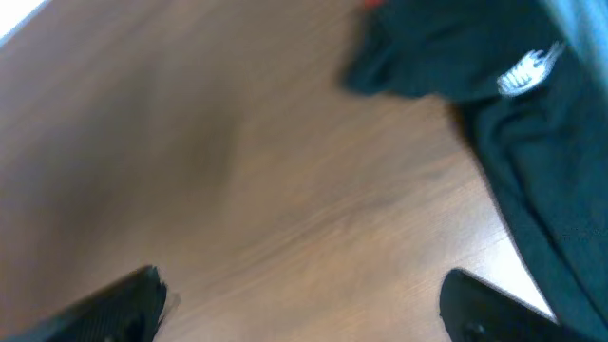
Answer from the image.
**Question:** what depth is the spot at pixel (83, 197) at
Measure in cm.
**Answer:** About 35.5 cm

**Question:** Along the optical axis, what's the offset from the spot at pixel (389, 290) to the spot at pixel (142, 16)? Measure in cm.
**Answer:** About 6.8 cm

**Question:** I'm wondering how far the spot at pixel (83, 197) is from the spot at pixel (409, 148). Measure in cm.
**Answer:** About 36.4 cm

**Question:** How far is the spot at pixel (598, 119) away from the spot at pixel (342, 296)? Measure in cm.
**Answer:** About 25.9 cm

**Question:** Give the depth of the spot at pixel (409, 148) relative to the camera. Measure in cm.
**Answer:** About 28.3 cm

**Question:** What's the camera depth reading for the spot at pixel (342, 296)? Measure in cm.
**Answer:** About 28.9 cm

**Question:** How far back from the lens is the spot at pixel (267, 60)? Measure in cm.
**Answer:** About 31.6 cm

**Question:** What's the straight distance from the spot at pixel (267, 60) over to the spot at pixel (389, 290)? Measure in cm.
**Answer:** About 25.3 cm

